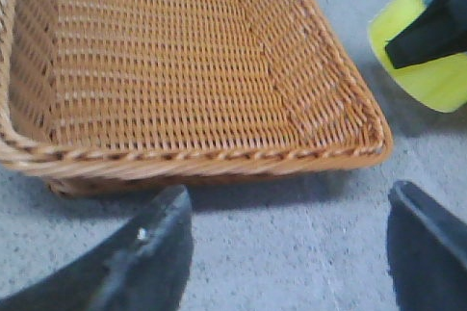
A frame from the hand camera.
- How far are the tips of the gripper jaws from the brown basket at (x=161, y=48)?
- 29.6 centimeters
